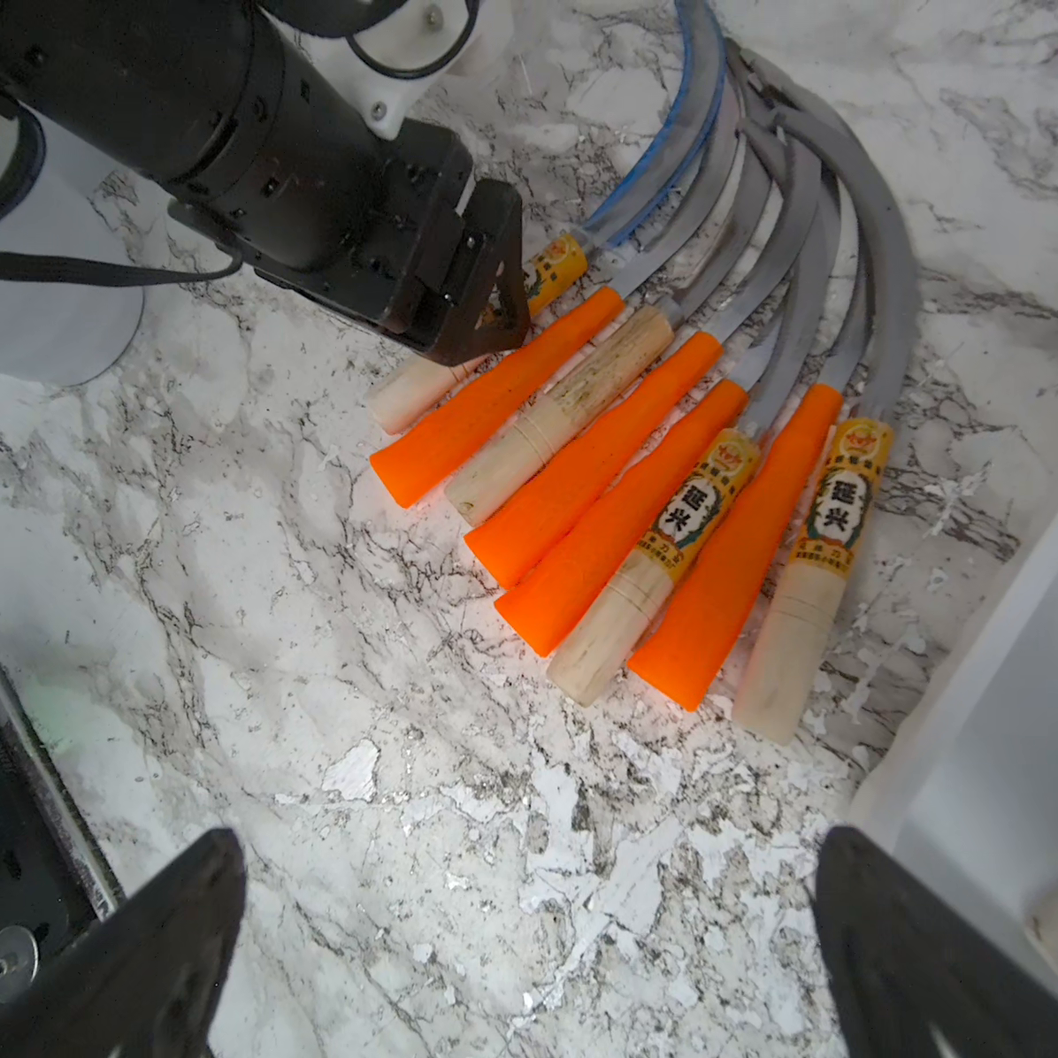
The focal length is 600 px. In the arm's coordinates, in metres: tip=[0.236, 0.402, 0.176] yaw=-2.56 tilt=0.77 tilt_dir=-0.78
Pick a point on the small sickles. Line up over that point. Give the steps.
Small sickles: pixel (624, 462)
Going straight down, the gripper lands at: (593, 771)
Gap right in the image ~ 0.019 m
Gap up in the image ~ 0.125 m
Image right, in the arm's axes = (cos(yaw), sin(yaw)) = (cos(-2.56), sin(-2.56)) = (-0.836, -0.549)
Image up, in the arm's axes = (-sin(yaw), cos(yaw)) = (0.549, -0.836)
Move = gap right * image right + gap up * image up = 0.019 * (-0.836, -0.549) + 0.125 * (0.549, -0.836) = (0.053, -0.115) m
Goal = tip + move = (0.236, 0.402) + (0.053, -0.115) = (0.289, 0.287) m
Distance to move = sqrt(0.053**2 + (-0.115)**2) = 0.127 m
Lined up to begin with (within 0.02 m)? 0.127 >= 0.02, so no
